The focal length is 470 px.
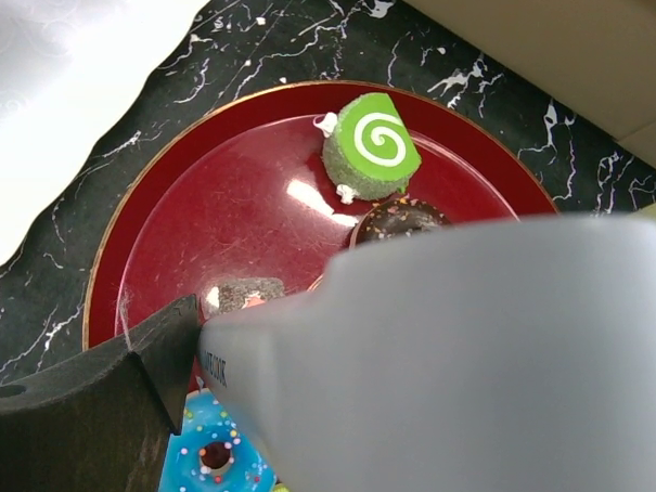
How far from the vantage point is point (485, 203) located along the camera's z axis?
1.077 ft

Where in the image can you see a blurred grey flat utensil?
(471, 366)

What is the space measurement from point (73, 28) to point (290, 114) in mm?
149

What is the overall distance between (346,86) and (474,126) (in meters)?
0.09

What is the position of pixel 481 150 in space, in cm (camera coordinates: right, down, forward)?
(10.3, -6.4, 32.2)

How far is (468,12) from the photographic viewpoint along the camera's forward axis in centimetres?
32.9

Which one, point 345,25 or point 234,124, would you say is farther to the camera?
point 345,25

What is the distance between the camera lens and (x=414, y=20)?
360 millimetres

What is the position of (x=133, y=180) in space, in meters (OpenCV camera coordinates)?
(-0.120, -0.040, 0.283)

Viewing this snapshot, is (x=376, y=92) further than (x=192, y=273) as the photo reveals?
Yes

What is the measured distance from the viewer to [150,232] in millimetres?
273

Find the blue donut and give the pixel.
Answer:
(215,464)

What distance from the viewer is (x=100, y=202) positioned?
27.5 centimetres

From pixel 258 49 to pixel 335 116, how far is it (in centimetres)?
8.8

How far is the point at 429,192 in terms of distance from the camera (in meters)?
0.32

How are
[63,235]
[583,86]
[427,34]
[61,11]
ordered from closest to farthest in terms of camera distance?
[63,235] < [61,11] < [583,86] < [427,34]

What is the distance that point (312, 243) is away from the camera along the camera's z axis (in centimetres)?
29.5

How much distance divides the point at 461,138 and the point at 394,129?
0.196 feet

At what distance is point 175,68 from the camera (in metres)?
0.31
